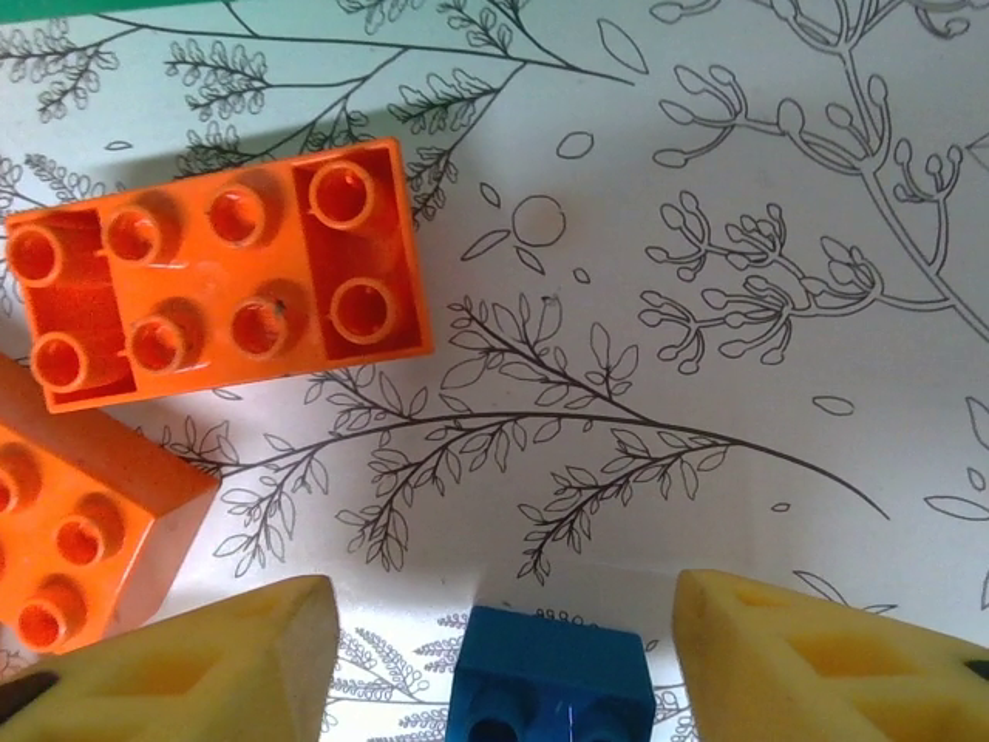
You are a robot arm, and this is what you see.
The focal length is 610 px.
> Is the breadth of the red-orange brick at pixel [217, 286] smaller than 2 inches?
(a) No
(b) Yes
b
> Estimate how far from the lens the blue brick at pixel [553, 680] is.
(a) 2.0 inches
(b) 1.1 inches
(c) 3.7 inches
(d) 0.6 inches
c
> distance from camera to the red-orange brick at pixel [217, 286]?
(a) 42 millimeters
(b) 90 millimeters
b
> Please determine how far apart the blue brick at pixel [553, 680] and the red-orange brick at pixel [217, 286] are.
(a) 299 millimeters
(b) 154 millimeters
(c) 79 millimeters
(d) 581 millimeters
c
